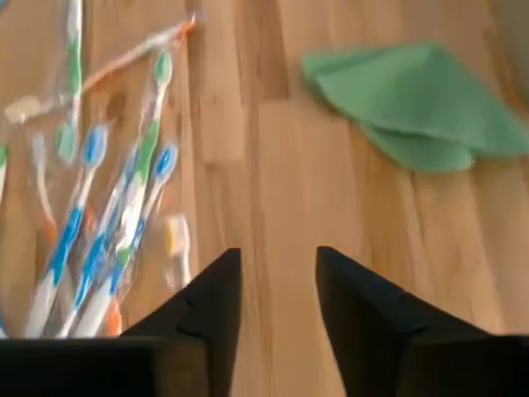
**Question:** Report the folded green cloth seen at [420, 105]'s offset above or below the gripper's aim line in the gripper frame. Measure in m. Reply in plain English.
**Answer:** I'd say 0.026 metres up.

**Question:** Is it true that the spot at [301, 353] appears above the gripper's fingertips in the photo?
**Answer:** No.

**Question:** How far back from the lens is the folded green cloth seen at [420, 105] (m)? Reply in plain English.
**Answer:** Approximately 0.278 metres.

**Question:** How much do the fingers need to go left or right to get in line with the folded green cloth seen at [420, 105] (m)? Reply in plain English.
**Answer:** 0.122 metres right, more or less.

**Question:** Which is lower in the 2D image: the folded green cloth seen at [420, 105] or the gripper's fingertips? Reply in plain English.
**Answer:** In the 2D image, the gripper's fingertips appear lower than the folded green cloth seen at [420, 105].

